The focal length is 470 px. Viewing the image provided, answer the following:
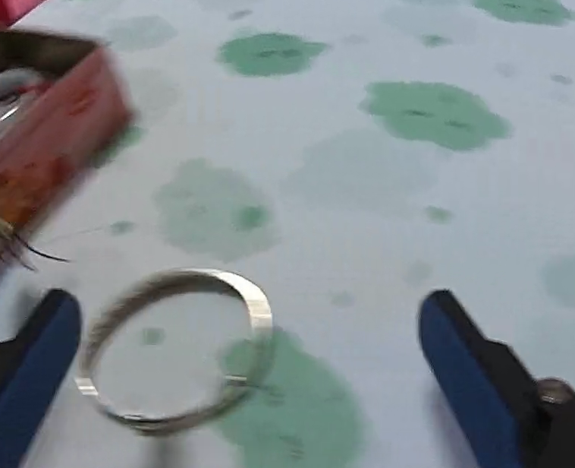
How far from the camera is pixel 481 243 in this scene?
168mm

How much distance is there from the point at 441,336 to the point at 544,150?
12.9 cm

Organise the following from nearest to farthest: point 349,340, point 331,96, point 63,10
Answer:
point 349,340 → point 331,96 → point 63,10

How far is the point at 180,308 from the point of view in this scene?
0.574ft

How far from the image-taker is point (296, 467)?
133 millimetres

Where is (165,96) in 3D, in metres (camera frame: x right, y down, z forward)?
(-0.071, -0.079, 0.255)

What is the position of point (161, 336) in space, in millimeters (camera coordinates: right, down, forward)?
(-47, 40, 169)

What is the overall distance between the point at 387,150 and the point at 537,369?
0.115m

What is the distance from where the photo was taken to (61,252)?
0.198m

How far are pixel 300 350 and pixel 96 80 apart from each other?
0.172m

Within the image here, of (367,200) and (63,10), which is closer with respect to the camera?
(367,200)

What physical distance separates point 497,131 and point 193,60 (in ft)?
0.607

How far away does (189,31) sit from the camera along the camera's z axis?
292 mm

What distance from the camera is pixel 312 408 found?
144 millimetres

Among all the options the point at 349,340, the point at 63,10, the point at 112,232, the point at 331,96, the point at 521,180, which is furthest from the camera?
the point at 63,10

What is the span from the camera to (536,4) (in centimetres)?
24.4

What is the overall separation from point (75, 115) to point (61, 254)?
74 mm

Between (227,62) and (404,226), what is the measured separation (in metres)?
0.154

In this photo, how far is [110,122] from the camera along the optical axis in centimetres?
24.1

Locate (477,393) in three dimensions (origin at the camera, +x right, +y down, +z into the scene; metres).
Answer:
(0.039, 0.033, 0.086)

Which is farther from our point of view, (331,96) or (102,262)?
(331,96)

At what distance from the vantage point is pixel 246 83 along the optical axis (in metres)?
0.248

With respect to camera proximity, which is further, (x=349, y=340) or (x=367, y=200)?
(x=367, y=200)
